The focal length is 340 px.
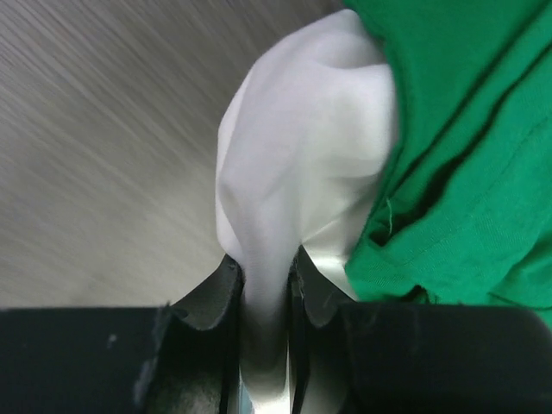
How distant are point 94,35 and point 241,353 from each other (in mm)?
162

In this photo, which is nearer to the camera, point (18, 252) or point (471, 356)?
point (471, 356)

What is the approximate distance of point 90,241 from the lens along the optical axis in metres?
0.220

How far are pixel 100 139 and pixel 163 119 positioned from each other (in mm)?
37

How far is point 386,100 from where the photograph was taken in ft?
0.495

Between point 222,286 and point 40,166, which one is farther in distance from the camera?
point 40,166

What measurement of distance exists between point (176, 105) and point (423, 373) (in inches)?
7.32

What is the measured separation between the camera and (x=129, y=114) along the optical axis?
0.185m

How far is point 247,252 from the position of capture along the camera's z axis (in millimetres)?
114

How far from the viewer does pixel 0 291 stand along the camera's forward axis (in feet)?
0.744

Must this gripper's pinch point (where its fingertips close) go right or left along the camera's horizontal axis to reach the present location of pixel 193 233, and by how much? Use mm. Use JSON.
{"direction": "left", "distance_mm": 53}

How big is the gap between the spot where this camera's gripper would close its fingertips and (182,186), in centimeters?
9.0

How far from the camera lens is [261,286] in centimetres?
10.9

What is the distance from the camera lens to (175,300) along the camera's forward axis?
25.8cm

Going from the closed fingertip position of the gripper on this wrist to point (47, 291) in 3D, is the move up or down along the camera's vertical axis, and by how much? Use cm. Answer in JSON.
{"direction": "down", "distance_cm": 4.0}

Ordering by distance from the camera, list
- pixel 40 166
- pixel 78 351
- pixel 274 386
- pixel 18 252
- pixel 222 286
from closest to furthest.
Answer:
pixel 78 351 < pixel 222 286 < pixel 274 386 < pixel 40 166 < pixel 18 252

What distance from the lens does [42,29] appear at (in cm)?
15.9

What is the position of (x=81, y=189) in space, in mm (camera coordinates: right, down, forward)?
(-117, -12, 202)

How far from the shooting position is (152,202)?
21.4 cm

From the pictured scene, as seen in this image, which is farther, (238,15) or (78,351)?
(238,15)

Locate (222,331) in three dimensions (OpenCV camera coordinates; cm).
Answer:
(-1.2, 2.8, 7.8)

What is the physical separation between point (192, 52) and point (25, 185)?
12.4 centimetres

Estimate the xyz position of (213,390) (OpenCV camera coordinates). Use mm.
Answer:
(-13, 38, 70)

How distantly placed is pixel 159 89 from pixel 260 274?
12.6cm

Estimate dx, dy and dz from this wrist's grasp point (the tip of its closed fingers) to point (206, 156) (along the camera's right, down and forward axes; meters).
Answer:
(-0.039, -0.050, 0.056)

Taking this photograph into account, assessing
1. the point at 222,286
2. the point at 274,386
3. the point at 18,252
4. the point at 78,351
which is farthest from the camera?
the point at 18,252

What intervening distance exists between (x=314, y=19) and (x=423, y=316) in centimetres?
18.2
